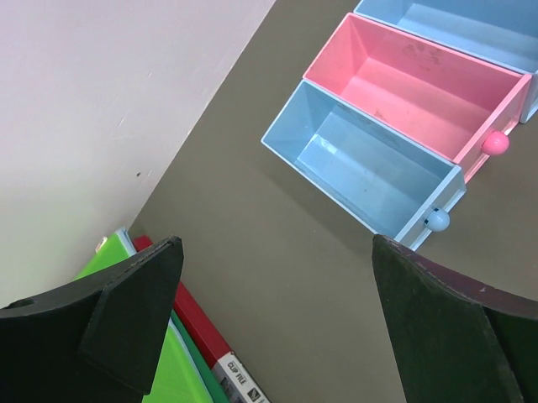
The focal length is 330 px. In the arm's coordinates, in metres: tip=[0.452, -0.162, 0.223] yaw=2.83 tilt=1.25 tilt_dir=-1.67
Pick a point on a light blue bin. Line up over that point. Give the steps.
Light blue bin: at (398, 188)
Spot straight below the gripper: (390, 278)
Error right in the picture ≈ 0.019 m
Error up in the picture ≈ 0.086 m
Picture right, in the arm's axes = (cos(yaw), sin(yaw)) = (cos(2.83), sin(2.83)) = (-0.952, 0.307)
Picture up, in the arm's axes = (-sin(yaw), cos(yaw)) = (-0.307, -0.952)
Move = error right × picture right + error up × picture up = 0.019 × (-0.952, 0.307) + 0.086 × (-0.307, -0.952) = (-0.044, -0.076) m
Target = tip + move = (0.452, -0.162) + (-0.044, -0.076) = (0.408, -0.238) m
Length of the move = √((-0.044)² + (-0.076)²) = 0.088 m
Lined up to begin with (within 0.02 m)? 0.088 ≥ 0.02, so no
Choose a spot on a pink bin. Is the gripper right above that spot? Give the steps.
Pink bin: at (455, 102)
Spot straight below the gripper: (390, 278)
Error right in the picture ≈ 0.080 m
Error up in the picture ≈ 0.160 m
Picture right, in the arm's axes = (cos(yaw), sin(yaw)) = (cos(2.83), sin(2.83)) = (-0.952, 0.307)
Picture up, in the arm's axes = (-sin(yaw), cos(yaw)) = (-0.307, -0.952)
Move = error right × picture right + error up × picture up = 0.080 × (-0.952, 0.307) + 0.160 × (-0.307, -0.952) = (-0.125, -0.128) m
Target = tip + move = (0.452, -0.162) + (-0.125, -0.128) = (0.327, -0.290) m
Length of the move = √((-0.125)² + (-0.128)²) = 0.179 m
Lined up (within 0.02 m)? 0.179 ≥ 0.02, so no
